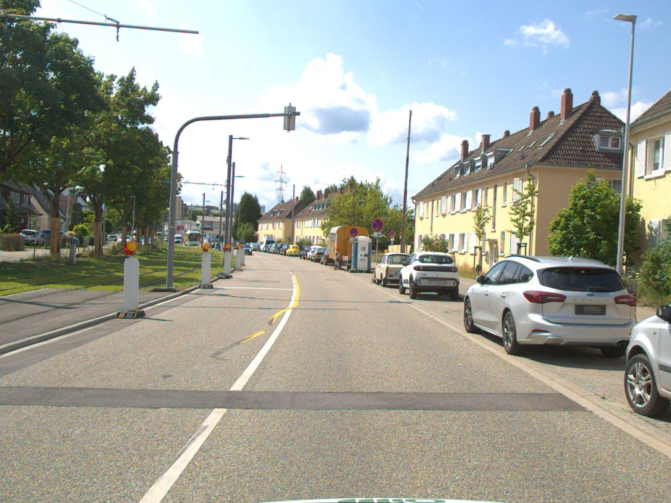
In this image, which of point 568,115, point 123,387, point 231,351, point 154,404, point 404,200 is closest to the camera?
point 154,404

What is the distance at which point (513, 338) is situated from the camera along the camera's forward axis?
1031 cm

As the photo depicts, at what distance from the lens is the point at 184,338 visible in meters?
11.4

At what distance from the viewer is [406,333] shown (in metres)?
12.4

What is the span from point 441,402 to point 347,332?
5.73m

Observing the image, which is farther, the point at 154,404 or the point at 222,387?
the point at 222,387

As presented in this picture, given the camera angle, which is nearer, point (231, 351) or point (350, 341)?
point (231, 351)

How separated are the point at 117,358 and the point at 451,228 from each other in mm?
45391

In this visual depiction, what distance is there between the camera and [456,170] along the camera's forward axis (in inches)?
2202

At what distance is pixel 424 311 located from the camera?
55.9 ft

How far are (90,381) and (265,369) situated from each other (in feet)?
6.85

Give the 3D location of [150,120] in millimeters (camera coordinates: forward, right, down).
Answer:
(48279, -13094, -8878)

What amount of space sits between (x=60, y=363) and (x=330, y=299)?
11.7 metres

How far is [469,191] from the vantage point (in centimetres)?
4851

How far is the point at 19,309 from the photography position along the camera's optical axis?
15.1 m

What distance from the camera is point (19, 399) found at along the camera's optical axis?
6765mm

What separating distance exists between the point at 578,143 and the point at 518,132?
43.8 feet

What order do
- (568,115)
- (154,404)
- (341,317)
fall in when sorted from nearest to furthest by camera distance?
(154,404), (341,317), (568,115)

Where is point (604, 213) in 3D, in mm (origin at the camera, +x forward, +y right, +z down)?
(23777, 9564, -1276)

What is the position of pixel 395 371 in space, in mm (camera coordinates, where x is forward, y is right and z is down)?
(8679, 767, 1465)

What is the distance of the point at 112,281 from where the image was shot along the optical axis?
86.7 ft

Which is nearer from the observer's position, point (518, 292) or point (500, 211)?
point (518, 292)

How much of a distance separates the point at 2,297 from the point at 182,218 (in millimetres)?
6275
